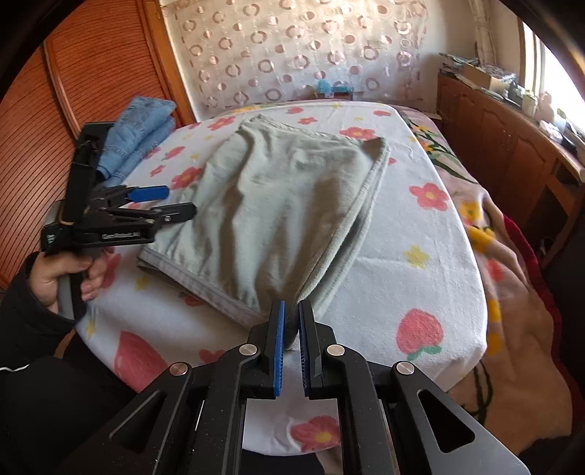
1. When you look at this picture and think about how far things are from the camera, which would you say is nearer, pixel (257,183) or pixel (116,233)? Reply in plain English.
Pixel (116,233) is in front.
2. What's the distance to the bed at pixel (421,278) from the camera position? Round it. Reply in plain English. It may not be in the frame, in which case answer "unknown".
Estimated at 15 cm.
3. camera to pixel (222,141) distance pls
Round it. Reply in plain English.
36 cm.
